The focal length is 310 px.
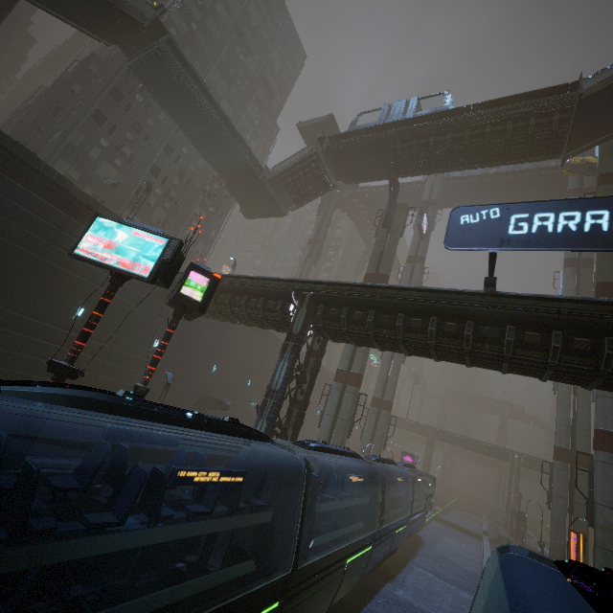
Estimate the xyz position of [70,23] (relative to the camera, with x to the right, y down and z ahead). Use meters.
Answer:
(-16.27, -19.51, 21.12)

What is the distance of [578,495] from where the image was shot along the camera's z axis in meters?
23.0

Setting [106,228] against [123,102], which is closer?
[106,228]

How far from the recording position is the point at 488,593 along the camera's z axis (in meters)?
5.52

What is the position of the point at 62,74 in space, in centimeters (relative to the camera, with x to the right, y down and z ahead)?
(-2401, -2288, 3019)

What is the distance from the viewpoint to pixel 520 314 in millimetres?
11172

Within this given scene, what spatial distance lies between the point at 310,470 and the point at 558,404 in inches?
1070

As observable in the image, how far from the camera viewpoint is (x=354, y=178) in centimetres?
3131

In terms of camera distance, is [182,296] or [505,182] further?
[505,182]

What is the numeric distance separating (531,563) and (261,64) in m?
56.8

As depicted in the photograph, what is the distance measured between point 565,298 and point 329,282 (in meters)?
8.89

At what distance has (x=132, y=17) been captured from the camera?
2064 centimetres

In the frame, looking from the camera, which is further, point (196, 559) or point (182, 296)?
point (182, 296)

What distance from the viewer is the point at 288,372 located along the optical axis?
50.1ft

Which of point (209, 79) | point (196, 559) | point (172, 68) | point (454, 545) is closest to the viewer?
point (196, 559)

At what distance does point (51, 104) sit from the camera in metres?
27.7

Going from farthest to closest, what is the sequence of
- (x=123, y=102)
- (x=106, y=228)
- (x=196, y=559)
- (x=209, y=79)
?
(x=209, y=79) > (x=123, y=102) > (x=106, y=228) > (x=196, y=559)

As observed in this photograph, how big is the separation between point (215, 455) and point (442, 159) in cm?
3277

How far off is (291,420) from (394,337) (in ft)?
24.4

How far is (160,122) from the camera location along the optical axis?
3325 cm

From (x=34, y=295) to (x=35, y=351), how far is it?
3.11 meters

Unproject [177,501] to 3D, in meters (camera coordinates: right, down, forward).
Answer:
(-2.92, 4.41, 6.94)

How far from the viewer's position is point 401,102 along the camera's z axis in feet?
87.6
